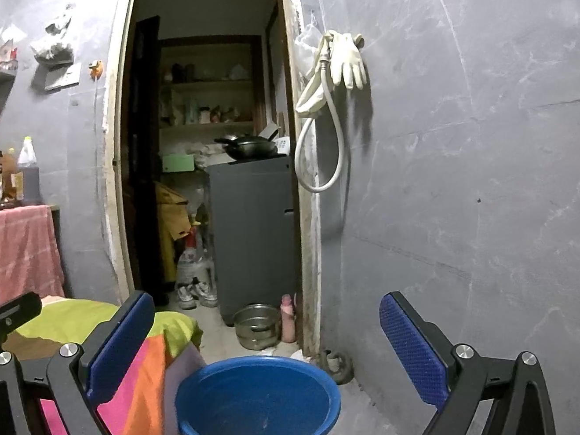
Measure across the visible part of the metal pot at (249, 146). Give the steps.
Physical size ≈ 30.3 cm
Edge pixels: (223, 148), (276, 146)
Size in pixels = √((276 − 223)² + (148 − 146)²) = 53 px
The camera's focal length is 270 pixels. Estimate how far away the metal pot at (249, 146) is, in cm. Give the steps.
Distance = focal length × physical size / size in pixels = 270 × 30.3 / 53 = 154.4 cm
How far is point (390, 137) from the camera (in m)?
0.636
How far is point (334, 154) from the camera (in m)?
0.931
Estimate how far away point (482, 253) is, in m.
0.369
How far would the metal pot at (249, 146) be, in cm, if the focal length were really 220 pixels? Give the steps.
Distance = focal length × physical size / size in pixels = 220 × 30.3 / 53 = 125.8 cm
